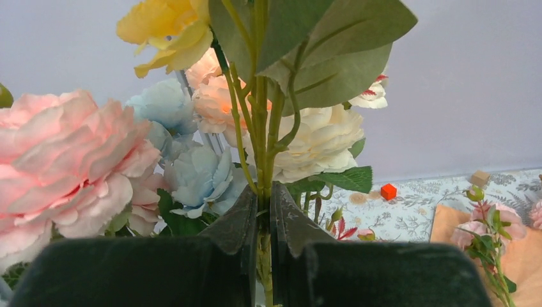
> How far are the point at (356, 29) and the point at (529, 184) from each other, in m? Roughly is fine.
Approximately 0.75 m.
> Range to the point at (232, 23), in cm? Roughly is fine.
Depth: 9 cm.
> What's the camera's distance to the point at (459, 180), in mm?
Roughly 639 mm from the viewpoint.
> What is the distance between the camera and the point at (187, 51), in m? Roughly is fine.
Looks like 0.11 m.
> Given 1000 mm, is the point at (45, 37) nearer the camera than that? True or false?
true
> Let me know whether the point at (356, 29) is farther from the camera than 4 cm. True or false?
true
